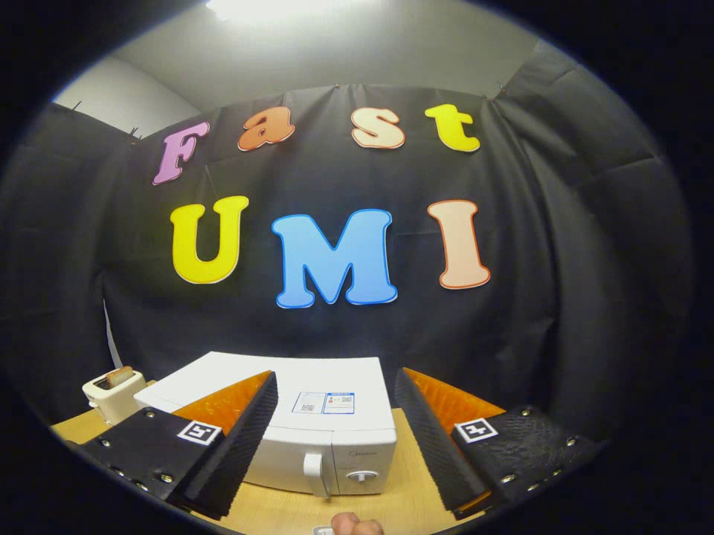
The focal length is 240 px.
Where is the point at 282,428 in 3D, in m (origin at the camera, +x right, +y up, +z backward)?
(-0.085, -0.220, -0.220)

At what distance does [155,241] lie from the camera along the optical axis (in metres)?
0.68

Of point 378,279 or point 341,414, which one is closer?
point 341,414

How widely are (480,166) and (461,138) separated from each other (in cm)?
14.4

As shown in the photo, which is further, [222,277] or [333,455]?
[222,277]

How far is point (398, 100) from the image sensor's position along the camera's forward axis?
74.1 cm

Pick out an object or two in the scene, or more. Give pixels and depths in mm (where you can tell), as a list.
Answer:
- white box-shaped microwave (303, 416): 253 mm
- cream toaster (114, 394)
- round dial (360, 475)
- pale wooden table (408, 498)

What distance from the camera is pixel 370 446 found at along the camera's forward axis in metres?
0.20

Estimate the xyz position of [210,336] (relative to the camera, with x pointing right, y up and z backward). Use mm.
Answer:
(-471, -255, -653)

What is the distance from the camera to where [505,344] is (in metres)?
0.62

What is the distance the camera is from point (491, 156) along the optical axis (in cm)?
68.8

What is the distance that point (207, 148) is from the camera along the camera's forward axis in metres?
0.72

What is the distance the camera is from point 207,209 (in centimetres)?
69.6

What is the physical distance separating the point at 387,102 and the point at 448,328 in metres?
0.95

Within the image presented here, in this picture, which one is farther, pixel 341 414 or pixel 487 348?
pixel 487 348

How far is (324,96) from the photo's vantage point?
2.428 feet

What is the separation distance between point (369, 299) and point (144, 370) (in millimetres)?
989

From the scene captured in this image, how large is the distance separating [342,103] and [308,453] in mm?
1115
